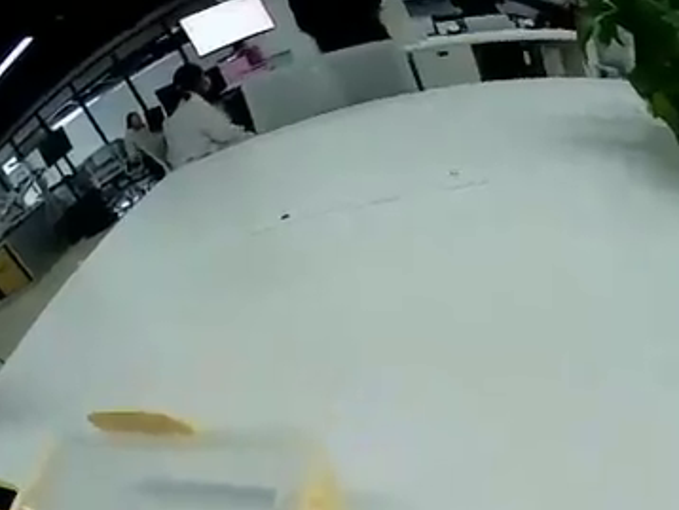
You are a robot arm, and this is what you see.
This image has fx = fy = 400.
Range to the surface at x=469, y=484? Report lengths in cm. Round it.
17
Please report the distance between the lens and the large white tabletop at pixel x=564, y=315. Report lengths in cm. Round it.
23
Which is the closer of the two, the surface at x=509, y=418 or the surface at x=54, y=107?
surface at x=509, y=418
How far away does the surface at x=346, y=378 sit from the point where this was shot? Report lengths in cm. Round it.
25
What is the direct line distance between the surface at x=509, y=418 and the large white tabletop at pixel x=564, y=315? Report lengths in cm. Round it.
9
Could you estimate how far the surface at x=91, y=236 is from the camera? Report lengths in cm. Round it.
391
